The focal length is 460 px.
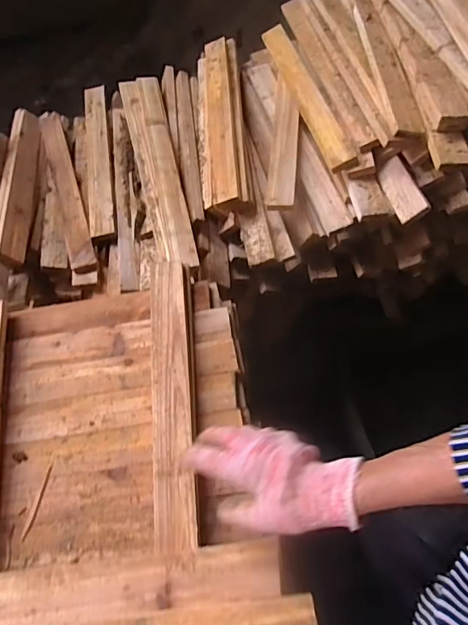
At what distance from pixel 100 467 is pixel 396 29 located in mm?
926

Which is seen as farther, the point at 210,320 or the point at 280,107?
the point at 280,107

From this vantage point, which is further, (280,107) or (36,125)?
(36,125)

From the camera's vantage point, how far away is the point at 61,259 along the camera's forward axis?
948 mm

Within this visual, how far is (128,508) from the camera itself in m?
0.63

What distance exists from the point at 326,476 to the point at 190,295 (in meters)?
0.36

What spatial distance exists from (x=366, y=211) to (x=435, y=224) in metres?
0.20

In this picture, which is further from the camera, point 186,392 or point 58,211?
point 58,211

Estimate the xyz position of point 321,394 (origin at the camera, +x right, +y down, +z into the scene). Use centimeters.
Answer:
(23.8, 21.3, 127.2)

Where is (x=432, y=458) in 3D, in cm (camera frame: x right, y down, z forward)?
(16.7, 12.0, 40.0)

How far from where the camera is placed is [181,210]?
89.9 centimetres

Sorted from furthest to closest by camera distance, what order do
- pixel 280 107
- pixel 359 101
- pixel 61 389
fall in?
pixel 280 107
pixel 359 101
pixel 61 389

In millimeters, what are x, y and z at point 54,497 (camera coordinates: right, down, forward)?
(-239, 241, 640)

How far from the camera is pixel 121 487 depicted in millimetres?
635

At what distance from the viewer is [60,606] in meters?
0.54

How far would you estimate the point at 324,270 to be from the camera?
0.94 meters

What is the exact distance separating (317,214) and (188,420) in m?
0.47

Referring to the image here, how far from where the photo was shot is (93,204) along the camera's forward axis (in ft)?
3.22

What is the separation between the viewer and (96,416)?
675 millimetres

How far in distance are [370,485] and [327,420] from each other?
2.857 ft

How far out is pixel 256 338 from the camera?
128.1 centimetres

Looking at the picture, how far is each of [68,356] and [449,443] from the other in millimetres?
541

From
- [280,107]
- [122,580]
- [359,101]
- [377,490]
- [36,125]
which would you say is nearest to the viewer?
[377,490]
